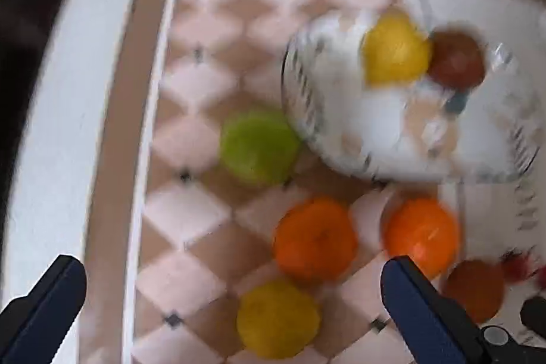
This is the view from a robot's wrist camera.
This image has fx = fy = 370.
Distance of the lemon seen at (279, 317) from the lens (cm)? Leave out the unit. 22.1
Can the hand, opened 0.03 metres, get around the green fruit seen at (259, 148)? No
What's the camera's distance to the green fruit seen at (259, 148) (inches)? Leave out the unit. 10.2
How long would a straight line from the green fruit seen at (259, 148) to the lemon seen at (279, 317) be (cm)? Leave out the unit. 11.9
